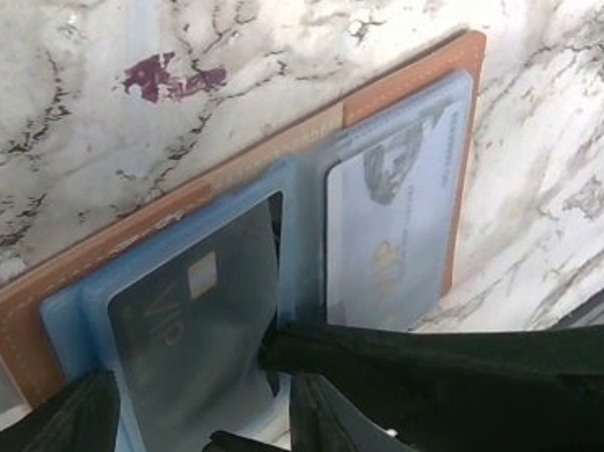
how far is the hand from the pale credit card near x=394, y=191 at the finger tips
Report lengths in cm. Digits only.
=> 9.3
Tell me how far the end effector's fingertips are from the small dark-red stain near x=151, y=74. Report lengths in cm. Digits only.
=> 6.9
